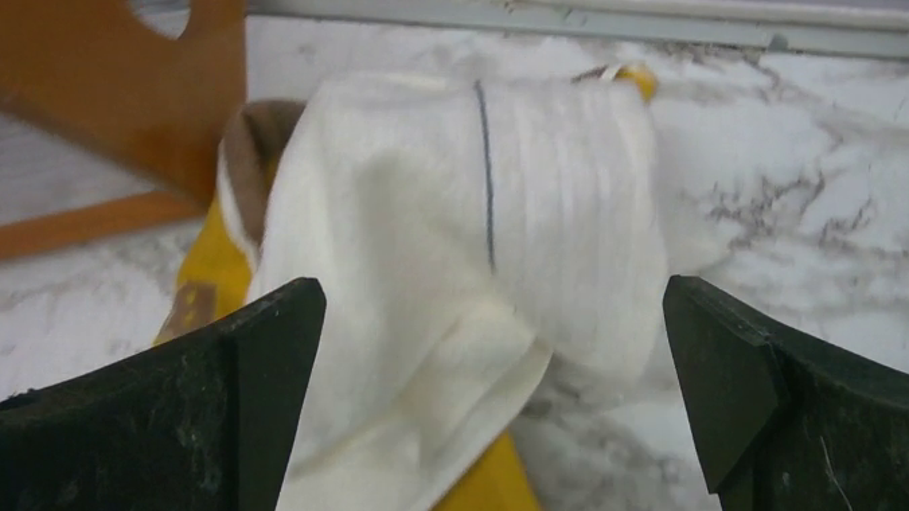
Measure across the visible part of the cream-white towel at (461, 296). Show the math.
Real span ≈ 16.4 cm
Edge pixels: (457, 478), (467, 83)
Span in pixels = √((467 - 457)² + (478 - 83)²) = 395 px
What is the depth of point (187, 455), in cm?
8.7
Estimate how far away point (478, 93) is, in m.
0.232
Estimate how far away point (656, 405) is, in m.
0.277
